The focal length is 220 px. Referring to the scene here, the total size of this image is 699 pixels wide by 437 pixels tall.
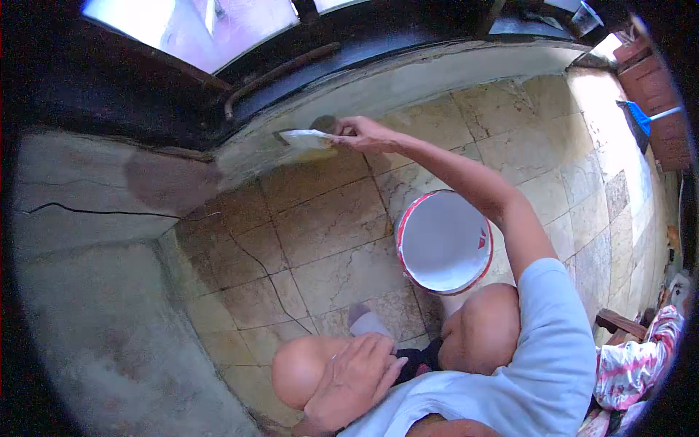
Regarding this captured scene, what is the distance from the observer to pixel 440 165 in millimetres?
318

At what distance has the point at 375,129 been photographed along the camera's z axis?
351 millimetres

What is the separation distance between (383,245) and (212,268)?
0.54m

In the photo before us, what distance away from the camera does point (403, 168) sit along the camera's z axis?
1.787 feet

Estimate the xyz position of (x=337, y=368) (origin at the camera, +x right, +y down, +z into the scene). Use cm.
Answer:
(-2.1, 16.8, 21.3)

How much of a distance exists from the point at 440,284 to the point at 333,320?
337mm

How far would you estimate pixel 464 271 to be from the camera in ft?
1.36

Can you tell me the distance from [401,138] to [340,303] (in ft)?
1.45

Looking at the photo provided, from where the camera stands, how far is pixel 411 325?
55.1 cm

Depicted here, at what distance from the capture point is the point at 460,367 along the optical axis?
0.20 meters

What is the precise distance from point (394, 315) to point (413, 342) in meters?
0.11

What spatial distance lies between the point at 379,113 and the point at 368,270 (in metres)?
0.39

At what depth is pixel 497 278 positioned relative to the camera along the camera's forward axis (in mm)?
360

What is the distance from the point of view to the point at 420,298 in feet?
1.81

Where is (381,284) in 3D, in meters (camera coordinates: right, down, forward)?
(0.067, 0.168, 0.565)

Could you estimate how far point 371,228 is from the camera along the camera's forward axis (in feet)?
1.85

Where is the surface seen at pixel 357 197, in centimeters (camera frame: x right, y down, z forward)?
(0.5, -5.5, 55.8)
